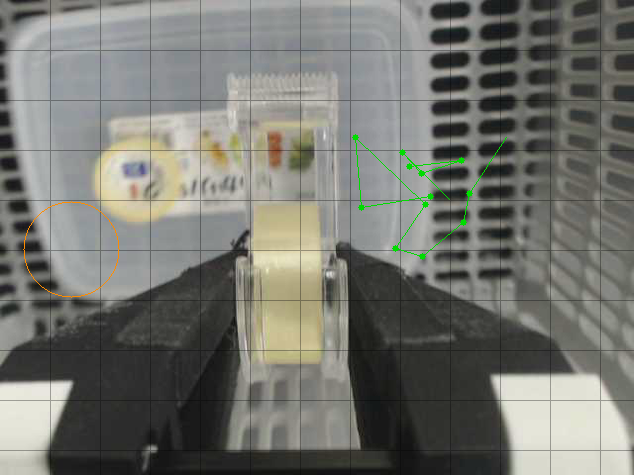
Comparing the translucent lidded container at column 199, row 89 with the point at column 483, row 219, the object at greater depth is the point at column 483, row 219.
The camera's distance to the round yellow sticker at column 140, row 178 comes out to 0.324 meters.
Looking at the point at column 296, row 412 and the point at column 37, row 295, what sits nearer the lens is the point at column 296, row 412.
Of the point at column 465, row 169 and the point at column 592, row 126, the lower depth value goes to the point at column 592, row 126.
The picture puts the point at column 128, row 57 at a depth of 0.315 meters.
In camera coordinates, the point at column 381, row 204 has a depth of 0.342 meters.
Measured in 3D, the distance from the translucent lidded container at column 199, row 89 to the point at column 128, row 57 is 0.038 meters.
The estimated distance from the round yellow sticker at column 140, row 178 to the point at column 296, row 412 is 0.152 meters.
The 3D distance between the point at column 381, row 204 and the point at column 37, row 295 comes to 0.237 meters.
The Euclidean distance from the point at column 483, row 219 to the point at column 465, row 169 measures 0.035 meters.
